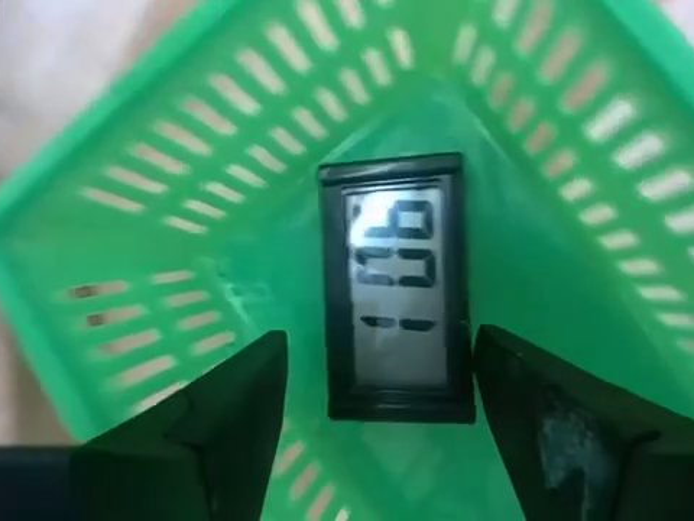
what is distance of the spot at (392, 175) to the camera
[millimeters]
99 mm
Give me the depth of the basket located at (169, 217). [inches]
4.4 in
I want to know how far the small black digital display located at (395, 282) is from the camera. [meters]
0.098 m
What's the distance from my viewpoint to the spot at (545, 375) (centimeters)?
7.8 cm
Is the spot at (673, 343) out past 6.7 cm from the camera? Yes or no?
yes
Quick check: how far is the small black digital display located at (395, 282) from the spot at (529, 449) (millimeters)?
39 mm
